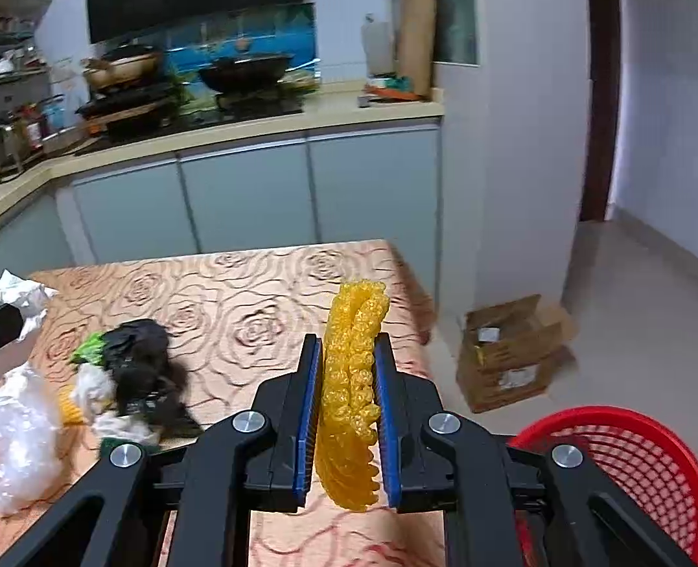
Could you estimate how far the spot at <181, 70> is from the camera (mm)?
Approximately 1309 mm
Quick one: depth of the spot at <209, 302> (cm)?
Approximately 47.0 cm
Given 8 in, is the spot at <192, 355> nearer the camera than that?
No
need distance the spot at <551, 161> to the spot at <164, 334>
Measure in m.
Approximately 0.931 m
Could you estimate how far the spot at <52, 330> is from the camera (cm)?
Approximately 43.0 cm
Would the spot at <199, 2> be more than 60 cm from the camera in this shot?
Yes
